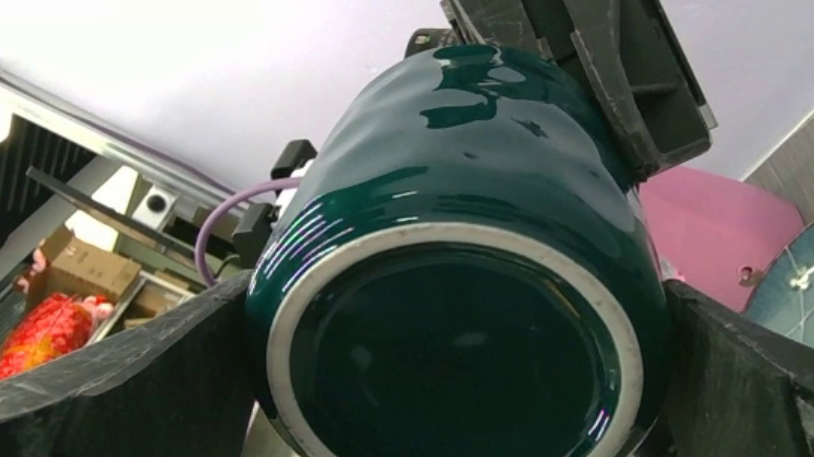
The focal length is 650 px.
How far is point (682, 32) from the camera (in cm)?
70.4
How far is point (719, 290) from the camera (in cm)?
58.1
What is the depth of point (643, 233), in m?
0.124
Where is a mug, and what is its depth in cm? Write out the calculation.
Location: (462, 331)
Opposite edges: (248, 333), (648, 240)
Apparent span = sqrt((648 - 248)**2 + (333 - 240)**2) = 411 px
Physical span ~ 7.5 cm
Depth = focal length * physical span / apparent span = 650 * 7.5 / 411 = 11.9 cm
